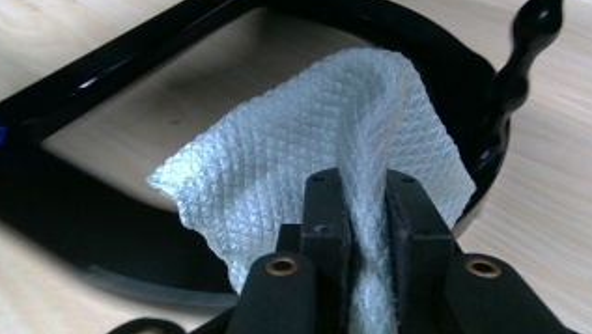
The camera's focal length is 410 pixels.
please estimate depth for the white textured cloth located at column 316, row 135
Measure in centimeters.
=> 11.3cm
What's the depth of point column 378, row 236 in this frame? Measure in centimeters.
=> 8.5cm
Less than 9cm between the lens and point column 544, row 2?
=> nope
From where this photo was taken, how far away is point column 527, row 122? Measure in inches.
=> 8.9in
